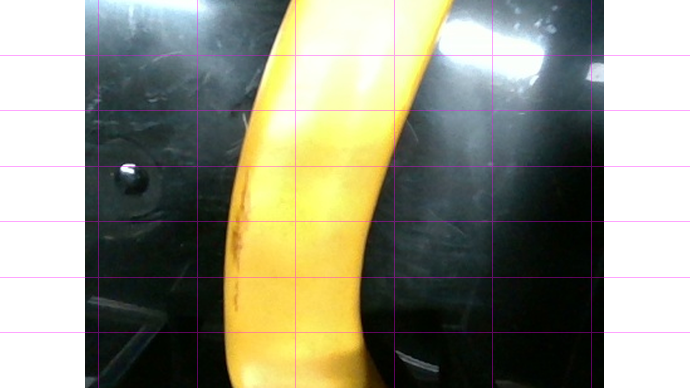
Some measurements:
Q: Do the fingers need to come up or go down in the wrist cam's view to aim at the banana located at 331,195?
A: Go up.
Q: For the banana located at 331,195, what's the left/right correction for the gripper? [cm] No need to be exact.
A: That's 1 cm right.
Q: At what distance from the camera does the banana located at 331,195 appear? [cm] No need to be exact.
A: 10 cm.
